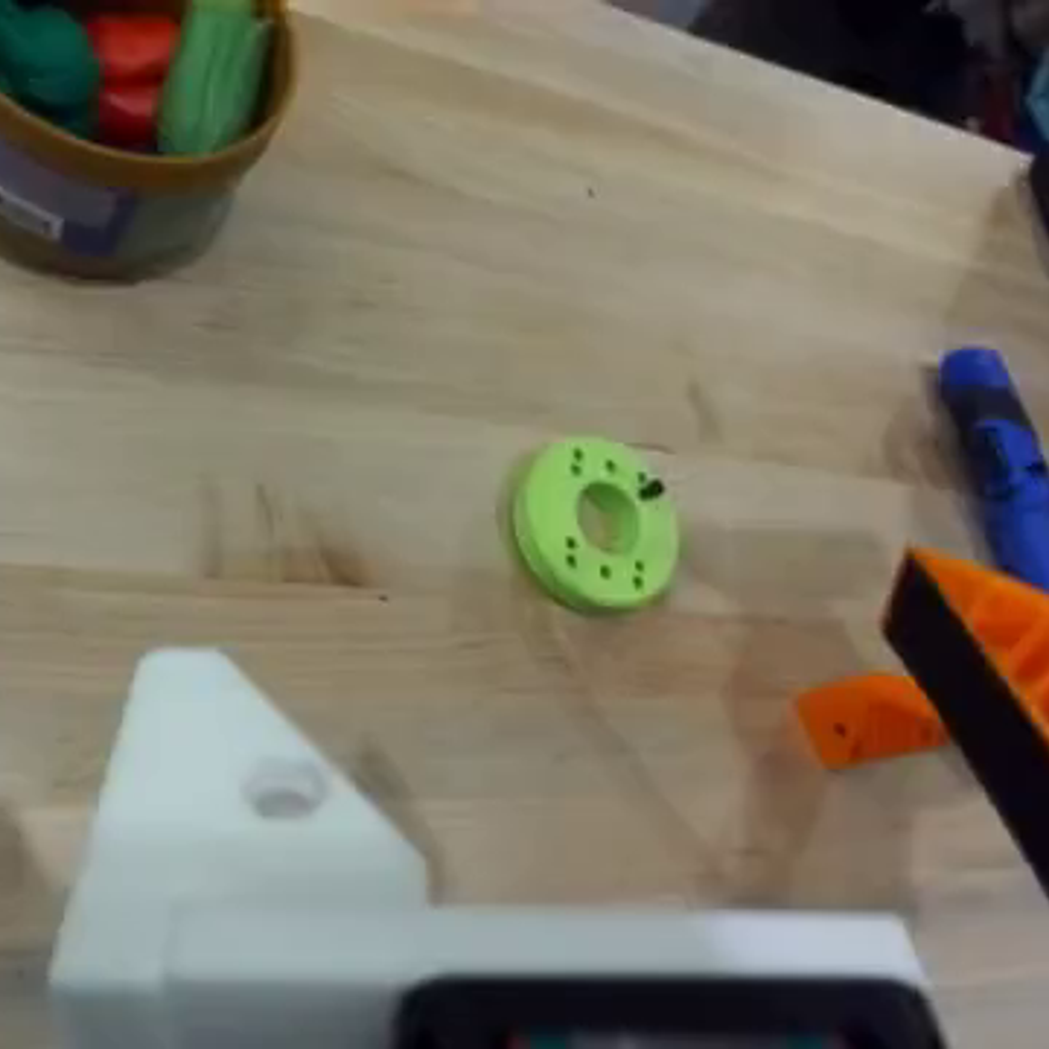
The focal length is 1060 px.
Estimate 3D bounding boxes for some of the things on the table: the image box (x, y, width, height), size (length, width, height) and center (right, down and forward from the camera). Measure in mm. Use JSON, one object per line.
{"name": "green plastic ring", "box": [510, 437, 169, 175], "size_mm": [87, 87, 22], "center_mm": [30, 4, 531]}

